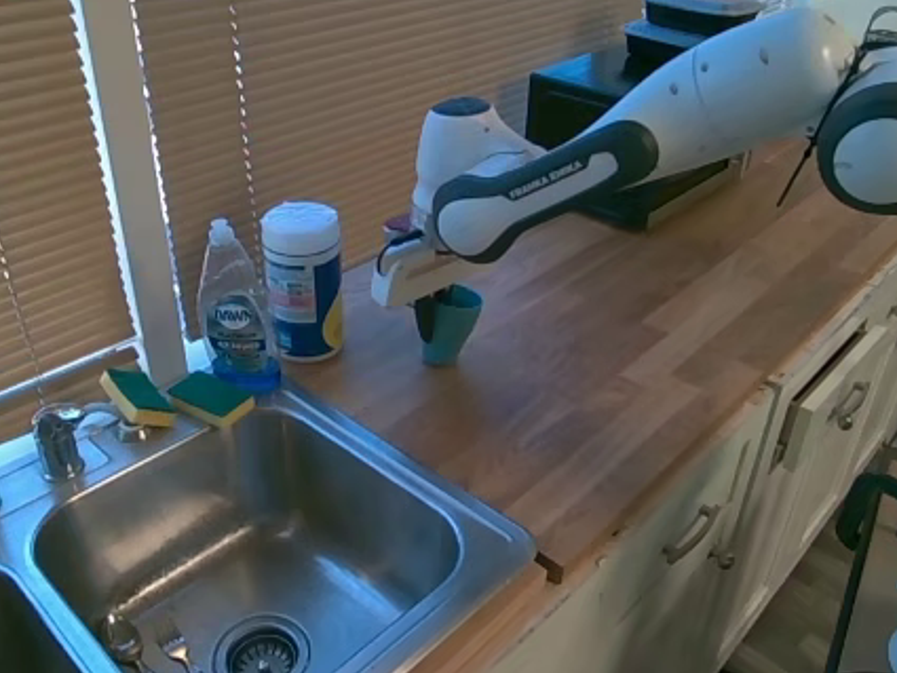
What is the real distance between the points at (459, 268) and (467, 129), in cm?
22.0
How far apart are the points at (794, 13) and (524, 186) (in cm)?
27.5
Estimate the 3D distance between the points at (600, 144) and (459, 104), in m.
0.227
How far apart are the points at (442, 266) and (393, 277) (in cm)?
8.3
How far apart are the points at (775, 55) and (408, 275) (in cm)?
48.6
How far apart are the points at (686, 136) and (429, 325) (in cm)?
46.9
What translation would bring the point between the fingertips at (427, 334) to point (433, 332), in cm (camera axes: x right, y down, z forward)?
0.8, -0.3, -1.2
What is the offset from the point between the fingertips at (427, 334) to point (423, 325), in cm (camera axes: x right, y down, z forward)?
-0.7, -1.2, -1.9
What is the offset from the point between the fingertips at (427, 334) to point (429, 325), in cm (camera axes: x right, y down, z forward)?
0.1, -1.2, -3.0
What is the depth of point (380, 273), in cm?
105.3
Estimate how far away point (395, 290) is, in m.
1.058
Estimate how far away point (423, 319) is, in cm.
116.0
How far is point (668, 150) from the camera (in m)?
0.790
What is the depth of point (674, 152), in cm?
79.1
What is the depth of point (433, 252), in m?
1.065
